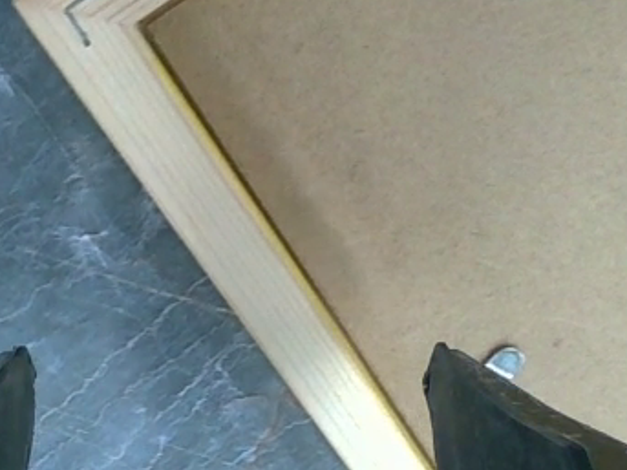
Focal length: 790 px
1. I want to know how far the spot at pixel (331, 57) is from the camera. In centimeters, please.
16.5 centimeters
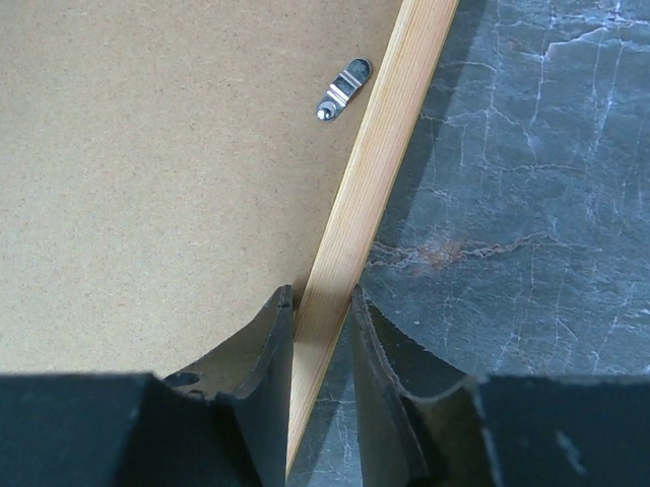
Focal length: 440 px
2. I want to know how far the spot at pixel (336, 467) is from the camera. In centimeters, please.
17.1 centimeters
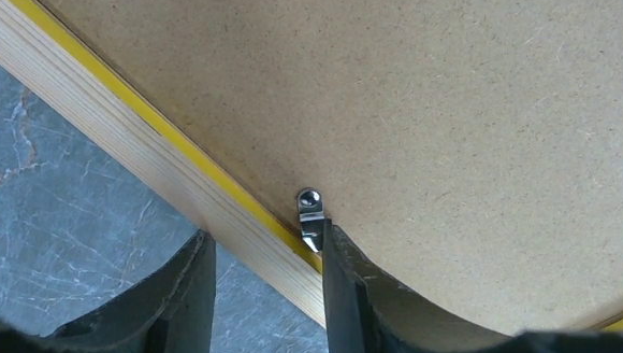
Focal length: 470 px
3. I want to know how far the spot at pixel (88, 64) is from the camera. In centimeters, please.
11.6 centimeters
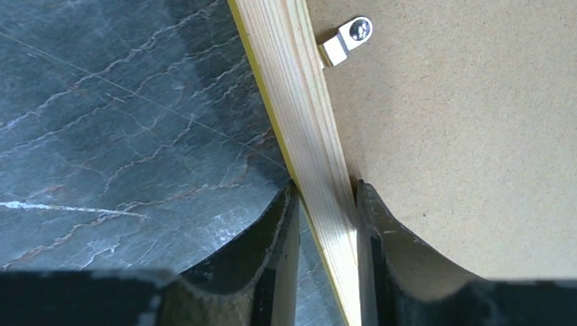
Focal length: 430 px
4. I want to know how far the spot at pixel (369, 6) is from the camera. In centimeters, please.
12.1 centimeters
